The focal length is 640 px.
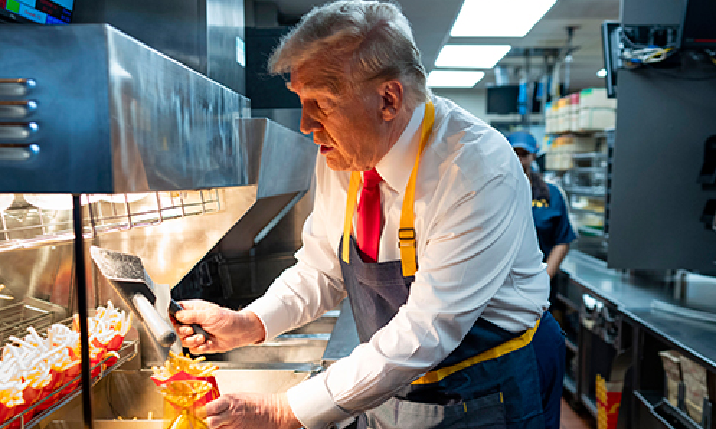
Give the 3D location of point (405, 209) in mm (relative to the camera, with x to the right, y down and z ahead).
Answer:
(106, -11, 1403)

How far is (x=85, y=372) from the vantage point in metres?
0.83

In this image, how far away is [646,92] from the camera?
318cm

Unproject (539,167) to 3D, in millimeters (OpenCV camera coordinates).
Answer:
(2061, -530, 7127)

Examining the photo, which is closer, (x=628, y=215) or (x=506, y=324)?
(x=506, y=324)

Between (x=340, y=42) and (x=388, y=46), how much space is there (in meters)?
0.10

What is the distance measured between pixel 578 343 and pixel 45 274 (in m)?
3.71

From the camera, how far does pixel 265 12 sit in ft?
19.5

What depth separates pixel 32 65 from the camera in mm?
703

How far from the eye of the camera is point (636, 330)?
285 centimetres

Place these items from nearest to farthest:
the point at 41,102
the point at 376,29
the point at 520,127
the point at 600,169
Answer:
the point at 41,102 → the point at 376,29 → the point at 600,169 → the point at 520,127

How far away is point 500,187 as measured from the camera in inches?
52.8

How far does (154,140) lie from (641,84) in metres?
2.97

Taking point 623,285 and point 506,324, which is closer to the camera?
point 506,324

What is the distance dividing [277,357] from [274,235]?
0.84 metres

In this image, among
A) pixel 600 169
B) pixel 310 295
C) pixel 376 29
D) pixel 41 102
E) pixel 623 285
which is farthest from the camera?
pixel 600 169

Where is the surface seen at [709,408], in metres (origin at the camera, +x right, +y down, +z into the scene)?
(1.30, 0.72, 2.24)

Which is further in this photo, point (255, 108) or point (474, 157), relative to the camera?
point (255, 108)

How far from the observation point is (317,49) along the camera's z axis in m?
1.30

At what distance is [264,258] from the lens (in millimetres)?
2880

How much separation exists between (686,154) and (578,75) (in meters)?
7.88

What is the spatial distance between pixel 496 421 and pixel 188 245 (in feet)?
2.93

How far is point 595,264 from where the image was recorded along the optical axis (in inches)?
197
